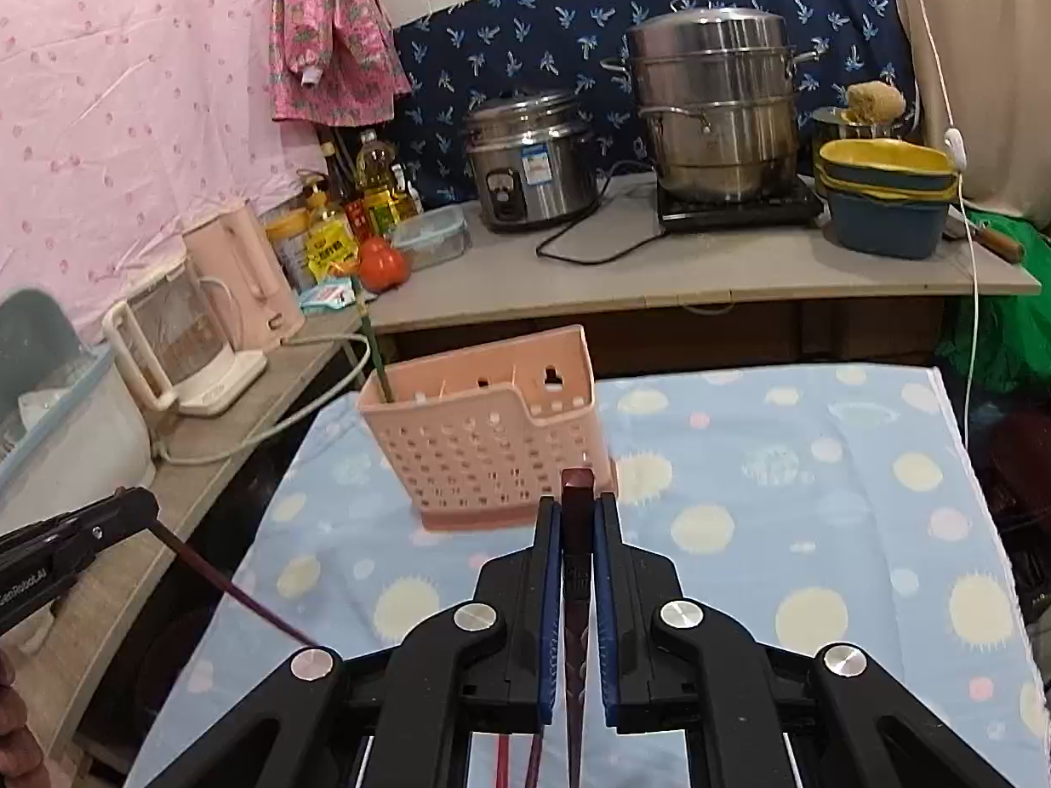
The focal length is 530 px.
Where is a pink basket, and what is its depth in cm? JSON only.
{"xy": [482, 428], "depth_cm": 39.6}
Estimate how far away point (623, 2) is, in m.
0.922
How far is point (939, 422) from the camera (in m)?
0.439
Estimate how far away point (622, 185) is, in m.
1.176
